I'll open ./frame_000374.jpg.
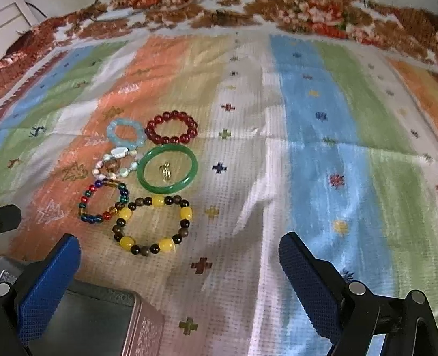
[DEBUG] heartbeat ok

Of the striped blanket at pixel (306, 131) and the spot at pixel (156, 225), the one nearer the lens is the spot at pixel (156, 225).
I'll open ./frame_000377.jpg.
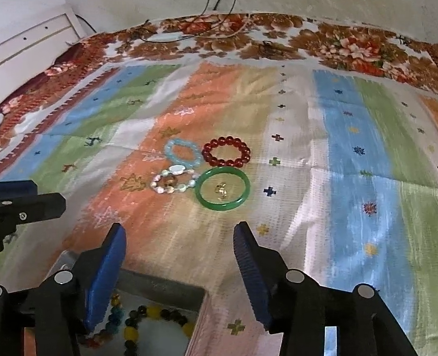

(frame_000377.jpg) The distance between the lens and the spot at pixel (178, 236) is twenty-eight centimetres.
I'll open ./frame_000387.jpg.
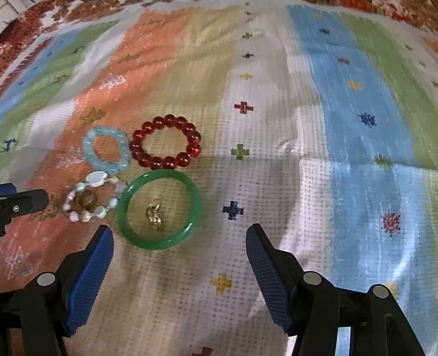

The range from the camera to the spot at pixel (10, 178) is twenty-three centimetres.
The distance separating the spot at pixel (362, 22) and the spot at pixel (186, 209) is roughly fifty-one centimetres.
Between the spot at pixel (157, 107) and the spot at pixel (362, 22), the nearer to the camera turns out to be the spot at pixel (157, 107).
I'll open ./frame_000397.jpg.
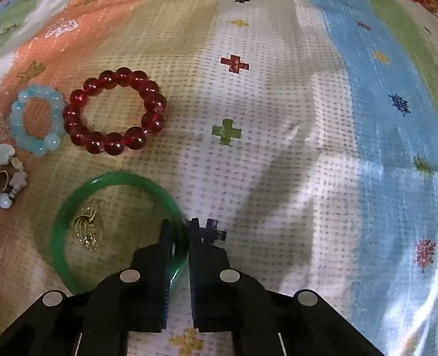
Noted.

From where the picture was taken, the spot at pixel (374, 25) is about twenty-one centimetres away.
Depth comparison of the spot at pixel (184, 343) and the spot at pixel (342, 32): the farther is the spot at pixel (342, 32).
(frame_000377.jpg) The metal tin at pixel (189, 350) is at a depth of thirteen centimetres.
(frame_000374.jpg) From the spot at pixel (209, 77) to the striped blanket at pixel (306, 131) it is twenty-one centimetres.
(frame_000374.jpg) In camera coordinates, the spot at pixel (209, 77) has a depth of forty-two centimetres.
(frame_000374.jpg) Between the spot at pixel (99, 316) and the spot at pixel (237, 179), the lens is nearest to the spot at pixel (99, 316).
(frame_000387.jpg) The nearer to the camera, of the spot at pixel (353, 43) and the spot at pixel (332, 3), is the spot at pixel (353, 43).
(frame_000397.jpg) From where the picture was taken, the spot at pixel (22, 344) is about four centimetres away.
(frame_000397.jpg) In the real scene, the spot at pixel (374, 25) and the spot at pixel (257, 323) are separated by thirty-two centimetres, point to point.
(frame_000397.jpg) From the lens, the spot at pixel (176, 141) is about fourteen centimetres away.
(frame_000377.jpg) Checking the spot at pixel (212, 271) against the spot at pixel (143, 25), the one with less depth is the spot at pixel (212, 271).
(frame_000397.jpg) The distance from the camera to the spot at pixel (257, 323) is six centimetres.
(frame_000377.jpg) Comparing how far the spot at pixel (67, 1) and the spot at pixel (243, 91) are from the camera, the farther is the spot at pixel (67, 1).
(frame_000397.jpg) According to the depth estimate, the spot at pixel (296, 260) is eleven centimetres from the camera.
